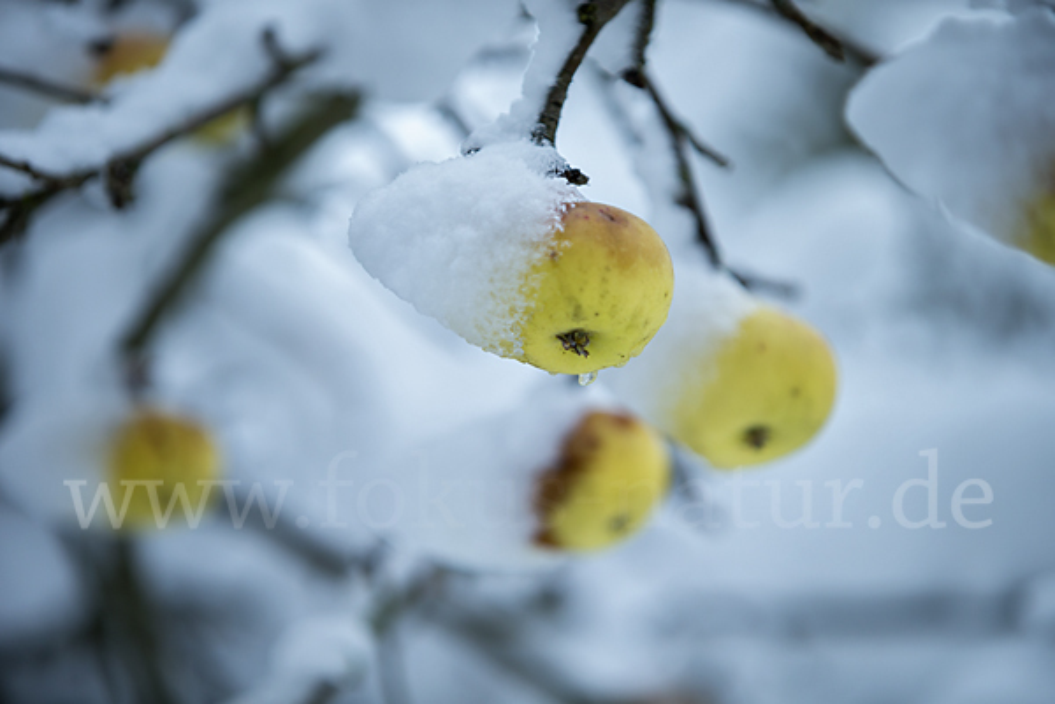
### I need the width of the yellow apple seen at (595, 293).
6.8cm

